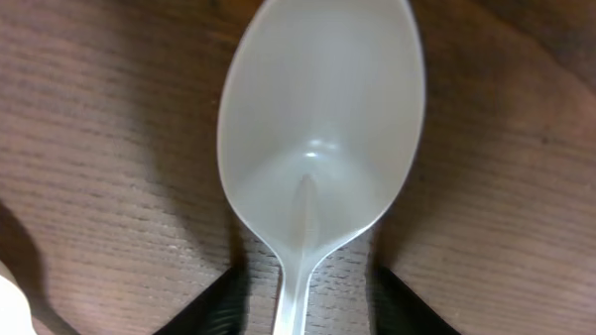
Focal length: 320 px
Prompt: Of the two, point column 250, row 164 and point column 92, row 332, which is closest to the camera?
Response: Point column 250, row 164

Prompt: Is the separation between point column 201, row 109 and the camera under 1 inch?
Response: No

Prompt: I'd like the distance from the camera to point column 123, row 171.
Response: 3.0 inches

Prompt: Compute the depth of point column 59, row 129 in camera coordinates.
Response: 2.8 inches

